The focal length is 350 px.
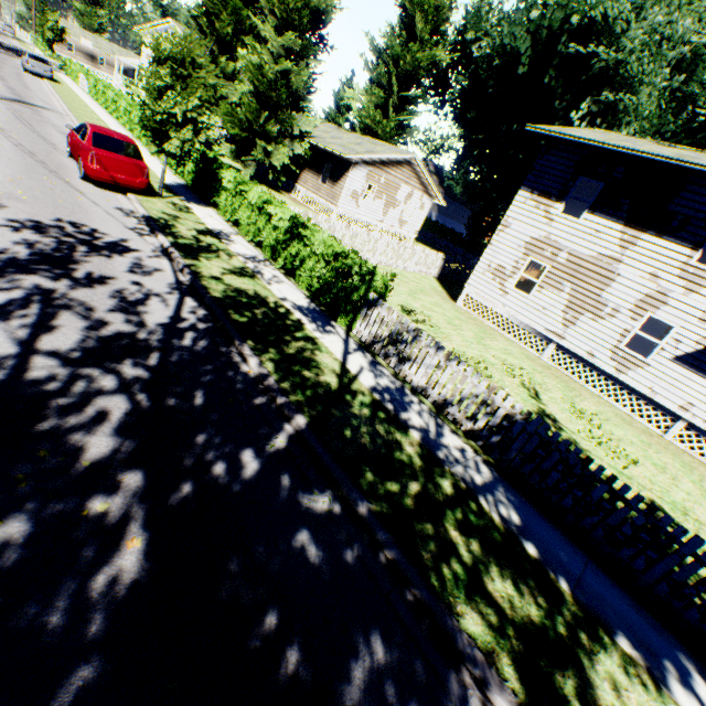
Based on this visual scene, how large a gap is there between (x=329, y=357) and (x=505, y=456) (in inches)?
160

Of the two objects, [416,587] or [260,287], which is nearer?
[416,587]

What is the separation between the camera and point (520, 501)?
6.07 meters

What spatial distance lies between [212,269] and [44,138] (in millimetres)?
12178

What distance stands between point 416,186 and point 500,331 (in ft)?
60.7

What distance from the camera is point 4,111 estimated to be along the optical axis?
51.2ft

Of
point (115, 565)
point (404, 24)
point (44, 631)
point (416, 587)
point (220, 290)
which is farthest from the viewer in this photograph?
point (404, 24)

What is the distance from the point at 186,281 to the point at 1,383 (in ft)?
15.6

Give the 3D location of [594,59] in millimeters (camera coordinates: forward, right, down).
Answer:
(21422, 14627, -17840)

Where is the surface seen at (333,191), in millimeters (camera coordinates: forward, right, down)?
(26578, -1453, -12168)

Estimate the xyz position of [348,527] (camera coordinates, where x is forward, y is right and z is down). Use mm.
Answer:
(4398, -62, 2179)

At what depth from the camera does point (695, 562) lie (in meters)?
4.94

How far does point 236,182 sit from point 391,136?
72.1 feet

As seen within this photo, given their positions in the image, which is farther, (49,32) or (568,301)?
(49,32)

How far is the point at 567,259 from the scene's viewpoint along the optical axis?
14.9 meters

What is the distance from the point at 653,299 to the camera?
1295cm

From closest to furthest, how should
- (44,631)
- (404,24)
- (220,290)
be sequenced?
(44,631)
(220,290)
(404,24)

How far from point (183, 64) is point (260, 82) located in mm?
16730

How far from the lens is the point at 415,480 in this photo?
5.46 meters

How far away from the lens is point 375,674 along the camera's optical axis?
3.19m

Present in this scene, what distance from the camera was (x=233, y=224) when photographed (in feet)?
48.1

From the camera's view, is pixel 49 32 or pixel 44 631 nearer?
pixel 44 631

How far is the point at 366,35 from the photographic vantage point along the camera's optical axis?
28625 mm
